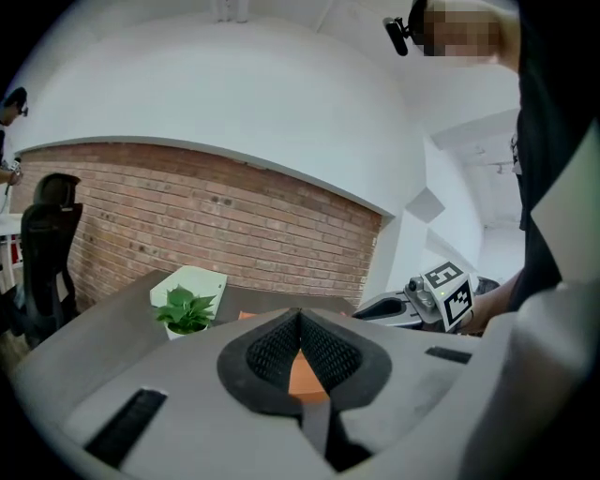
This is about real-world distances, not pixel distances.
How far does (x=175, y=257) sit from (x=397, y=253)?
4.578 ft

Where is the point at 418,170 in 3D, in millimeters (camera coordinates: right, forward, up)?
(833, 769, 494)

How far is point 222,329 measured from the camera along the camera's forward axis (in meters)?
0.069

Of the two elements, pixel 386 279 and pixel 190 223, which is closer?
pixel 190 223

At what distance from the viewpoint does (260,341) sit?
0.064 meters

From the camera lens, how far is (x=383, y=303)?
8.81 inches

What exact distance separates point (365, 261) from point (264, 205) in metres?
0.835

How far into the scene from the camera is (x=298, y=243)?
85.0 centimetres

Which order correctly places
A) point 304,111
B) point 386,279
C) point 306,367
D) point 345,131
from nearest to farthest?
point 306,367
point 304,111
point 345,131
point 386,279

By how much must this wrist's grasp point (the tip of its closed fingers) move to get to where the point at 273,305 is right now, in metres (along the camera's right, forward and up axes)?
(-0.144, 0.557, -0.274)

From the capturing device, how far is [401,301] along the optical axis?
204 millimetres

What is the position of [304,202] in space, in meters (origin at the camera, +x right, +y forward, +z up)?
(0.023, 0.838, 0.229)

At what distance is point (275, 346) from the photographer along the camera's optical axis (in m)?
0.073

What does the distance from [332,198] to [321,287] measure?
602 mm

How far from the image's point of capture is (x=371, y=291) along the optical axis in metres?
0.989

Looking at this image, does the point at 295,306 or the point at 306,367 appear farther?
the point at 295,306

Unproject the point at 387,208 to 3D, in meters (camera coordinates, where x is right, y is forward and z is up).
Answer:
(0.604, 0.881, 0.218)

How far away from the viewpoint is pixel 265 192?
760mm

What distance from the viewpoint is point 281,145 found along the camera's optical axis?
2.044 feet

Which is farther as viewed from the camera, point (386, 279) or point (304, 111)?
point (386, 279)

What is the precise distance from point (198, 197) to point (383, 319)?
0.889 meters

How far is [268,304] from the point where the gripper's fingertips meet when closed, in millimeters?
641

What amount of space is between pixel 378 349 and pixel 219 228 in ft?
2.648

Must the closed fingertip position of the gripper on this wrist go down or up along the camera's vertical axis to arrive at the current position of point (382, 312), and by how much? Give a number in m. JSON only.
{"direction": "down", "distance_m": 0.082}

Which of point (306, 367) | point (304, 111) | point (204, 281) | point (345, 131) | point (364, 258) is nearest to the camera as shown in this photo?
point (306, 367)

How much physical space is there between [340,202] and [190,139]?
0.928 m

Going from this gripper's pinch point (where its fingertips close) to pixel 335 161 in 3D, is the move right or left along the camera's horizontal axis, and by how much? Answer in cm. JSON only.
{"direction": "right", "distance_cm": 18.5}
